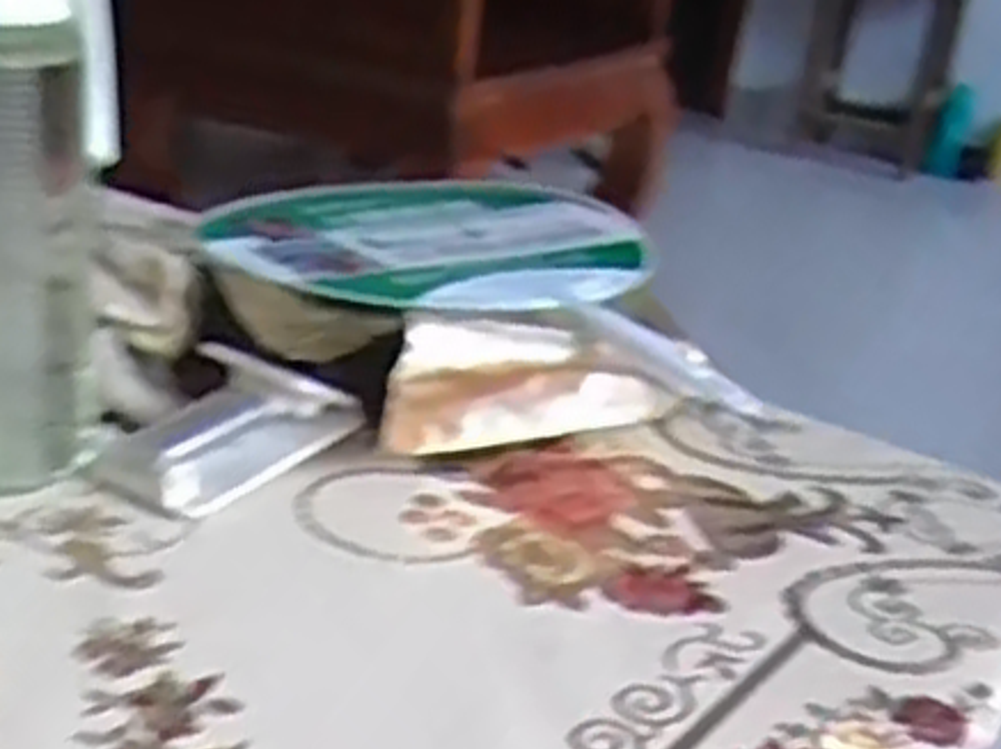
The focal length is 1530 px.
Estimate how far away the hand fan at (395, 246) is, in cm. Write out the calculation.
Edges: (199, 249), (646, 240)
True size ~ 22.3 cm
Apparent size = sqrt((646 - 199)**2 + (249 - 240)**2) = 447 px
Distance = focal length * true size / apparent size = 1530 * 22.3 / 447 = 76.3 cm
